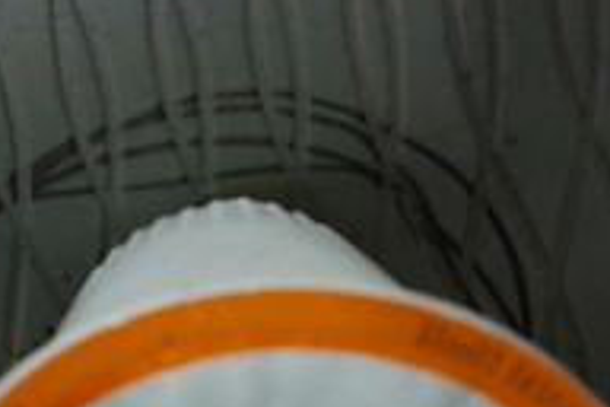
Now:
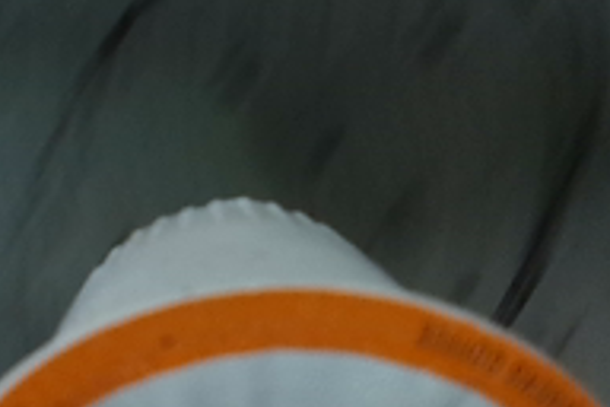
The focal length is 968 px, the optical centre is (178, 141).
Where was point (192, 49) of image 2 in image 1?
out of view
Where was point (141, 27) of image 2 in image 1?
out of view
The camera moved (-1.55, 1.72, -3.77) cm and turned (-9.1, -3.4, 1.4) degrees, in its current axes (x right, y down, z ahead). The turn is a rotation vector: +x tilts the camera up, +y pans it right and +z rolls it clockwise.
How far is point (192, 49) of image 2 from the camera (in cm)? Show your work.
Same point in image 1: out of view, so can't triangulate
Depth ≈ 14.7 cm
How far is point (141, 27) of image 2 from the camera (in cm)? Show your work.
Same point in image 1: out of view, so can't triangulate
Depth ≈ 14.6 cm
